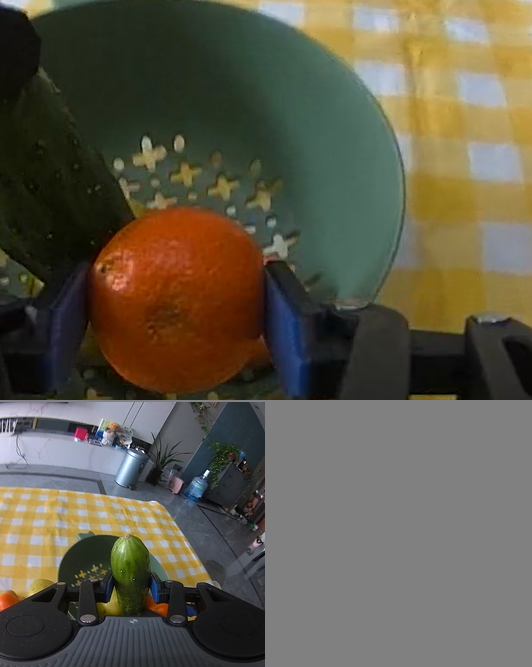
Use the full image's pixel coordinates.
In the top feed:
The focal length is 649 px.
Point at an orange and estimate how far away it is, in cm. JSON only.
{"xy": [177, 296], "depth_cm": 11.9}
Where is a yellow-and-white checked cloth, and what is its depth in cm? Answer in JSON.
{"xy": [531, 76], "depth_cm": 35.4}
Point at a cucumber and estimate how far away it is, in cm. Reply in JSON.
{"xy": [6, 135], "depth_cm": 14.7}
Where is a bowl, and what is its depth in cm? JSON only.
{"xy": [323, 109], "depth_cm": 26.4}
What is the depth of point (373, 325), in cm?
9.1
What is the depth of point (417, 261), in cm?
27.4
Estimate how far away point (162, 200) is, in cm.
31.2
